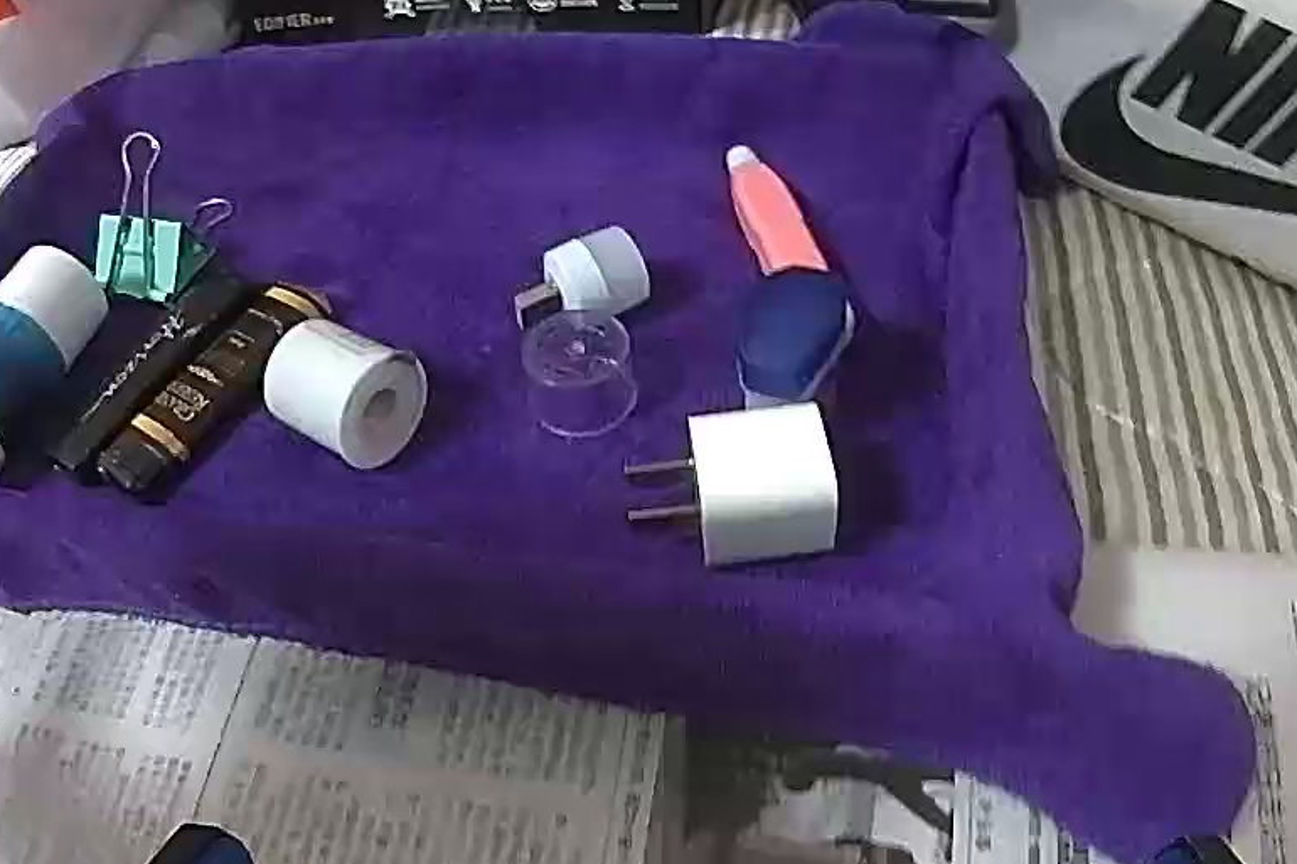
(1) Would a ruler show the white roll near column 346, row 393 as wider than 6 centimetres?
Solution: nope
